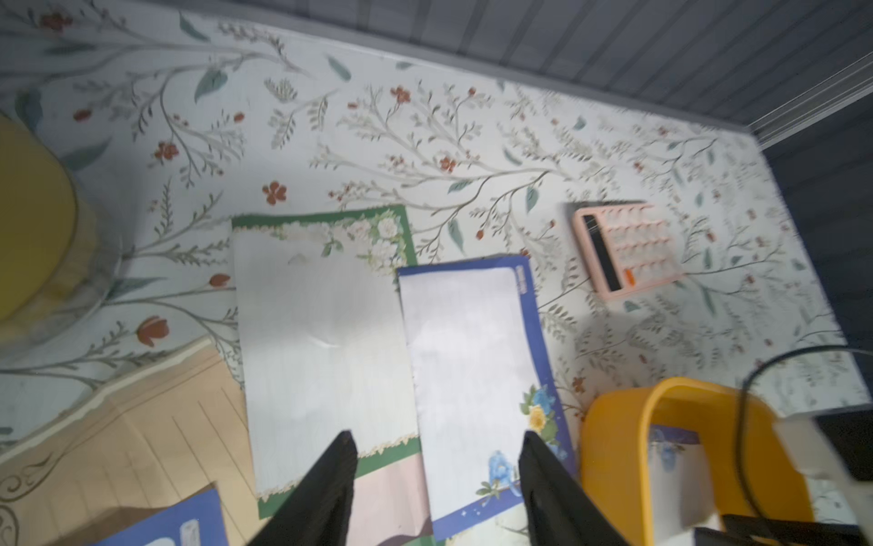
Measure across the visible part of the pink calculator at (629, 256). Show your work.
Real size ~ 8.5 cm
Edges: (614, 205), (640, 290)
Size in pixels = sqrt((640 - 614)**2 + (290 - 205)**2) = 89 px
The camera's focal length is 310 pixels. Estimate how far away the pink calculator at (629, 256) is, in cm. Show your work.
Depth = focal length * real size / size in pixels = 310 * 8.5 / 89 = 29.6 cm
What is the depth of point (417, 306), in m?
0.233
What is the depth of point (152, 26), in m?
0.224
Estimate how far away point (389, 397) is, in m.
0.209
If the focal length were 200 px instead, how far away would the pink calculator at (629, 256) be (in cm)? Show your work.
Depth = focal length * real size / size in pixels = 200 * 8.5 / 89 = 19.1 cm
